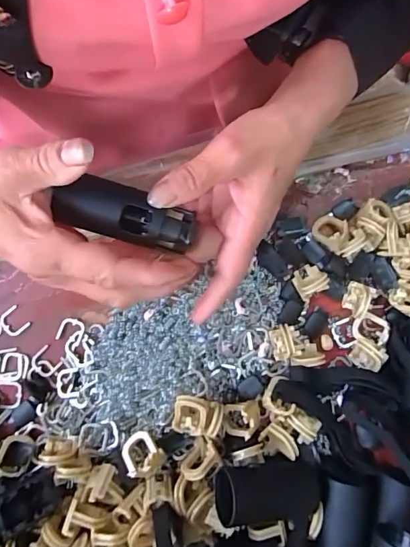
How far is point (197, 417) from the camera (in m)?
0.254
